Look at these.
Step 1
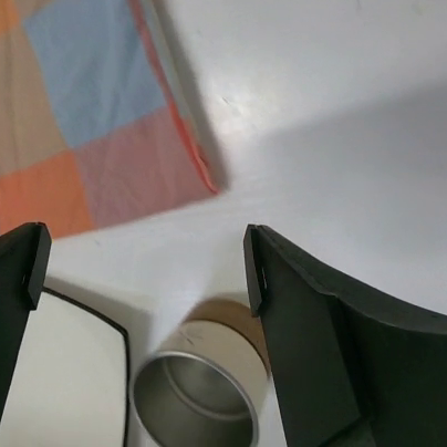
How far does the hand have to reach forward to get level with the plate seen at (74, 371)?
3.6 cm
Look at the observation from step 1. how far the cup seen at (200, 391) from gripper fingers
19.0 cm
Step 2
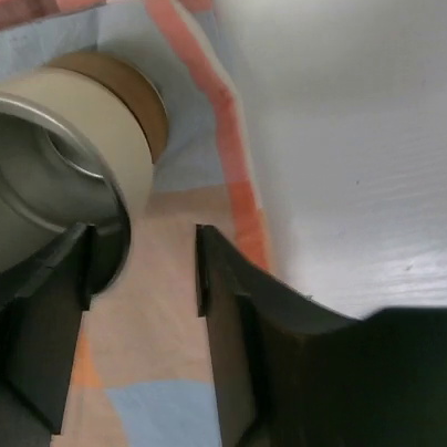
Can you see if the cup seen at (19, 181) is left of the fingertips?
Yes
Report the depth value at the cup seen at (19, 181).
17.7 cm
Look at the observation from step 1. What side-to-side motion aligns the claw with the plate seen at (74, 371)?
7.3 cm to the left
